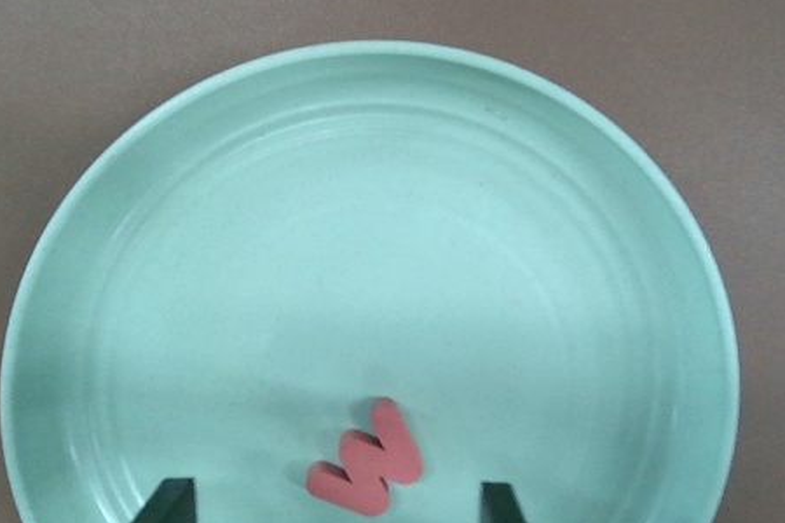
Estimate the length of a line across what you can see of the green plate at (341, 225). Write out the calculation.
Real size ≈ 19.4 cm
Edges: (4, 362), (737, 362)
Size in pixels = 737 − 4 = 733 px
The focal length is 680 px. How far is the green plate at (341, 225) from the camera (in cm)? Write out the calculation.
Depth = focal length × real size / size in pixels = 680 × 19.4 / 733 = 18.0 cm
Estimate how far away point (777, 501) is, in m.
0.219
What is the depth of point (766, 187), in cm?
20.4
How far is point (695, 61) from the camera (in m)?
0.198
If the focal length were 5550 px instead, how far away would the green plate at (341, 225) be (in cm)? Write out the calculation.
Depth = focal length × real size / size in pixels = 5550 × 19.4 / 733 = 146.9 cm
